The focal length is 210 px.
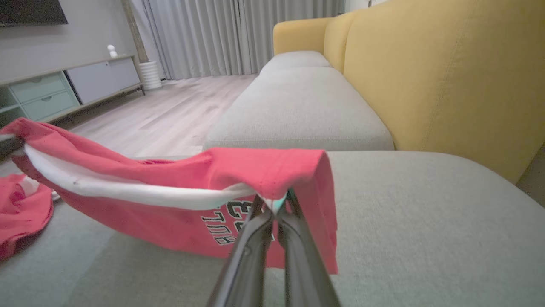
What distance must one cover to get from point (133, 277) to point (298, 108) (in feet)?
1.969

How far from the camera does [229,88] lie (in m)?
2.599

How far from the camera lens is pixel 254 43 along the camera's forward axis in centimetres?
315.8

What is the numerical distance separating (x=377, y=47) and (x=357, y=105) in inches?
10.41

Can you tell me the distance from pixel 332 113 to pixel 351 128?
3.58 inches

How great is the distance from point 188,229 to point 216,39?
3.719 m

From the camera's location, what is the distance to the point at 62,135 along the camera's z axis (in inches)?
7.51

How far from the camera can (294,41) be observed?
2.378 metres

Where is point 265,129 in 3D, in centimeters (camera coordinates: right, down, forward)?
(-2.1, -11.9, 60.6)

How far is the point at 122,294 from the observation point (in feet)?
0.683

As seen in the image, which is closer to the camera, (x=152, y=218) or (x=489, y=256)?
(x=152, y=218)

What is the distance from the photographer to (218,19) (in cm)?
303.8

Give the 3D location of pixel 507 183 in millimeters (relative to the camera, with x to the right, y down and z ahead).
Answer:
(393, 21, 334)

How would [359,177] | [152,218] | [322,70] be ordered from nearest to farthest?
1. [152,218]
2. [359,177]
3. [322,70]

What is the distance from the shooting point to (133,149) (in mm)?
1379

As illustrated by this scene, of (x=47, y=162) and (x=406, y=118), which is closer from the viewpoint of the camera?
(x=47, y=162)

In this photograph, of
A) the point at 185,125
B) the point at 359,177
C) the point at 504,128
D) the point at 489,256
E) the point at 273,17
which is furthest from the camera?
the point at 273,17

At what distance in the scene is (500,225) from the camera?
10.00 inches

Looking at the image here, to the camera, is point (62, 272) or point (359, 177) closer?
point (62, 272)

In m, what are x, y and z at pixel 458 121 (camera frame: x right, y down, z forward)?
(0.412, -0.109, 0.453)

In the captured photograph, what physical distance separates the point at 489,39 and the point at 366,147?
0.307m

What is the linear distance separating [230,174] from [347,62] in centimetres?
143.4

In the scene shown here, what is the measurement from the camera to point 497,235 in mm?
241
